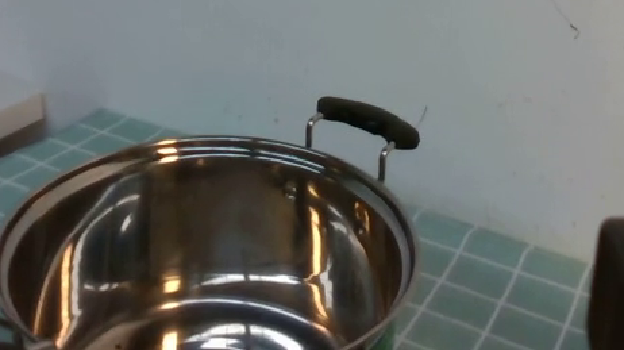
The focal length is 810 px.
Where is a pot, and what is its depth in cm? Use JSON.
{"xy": [204, 247], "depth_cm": 57.7}
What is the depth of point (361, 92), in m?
0.750
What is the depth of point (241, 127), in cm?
83.2
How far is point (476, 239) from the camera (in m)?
0.712
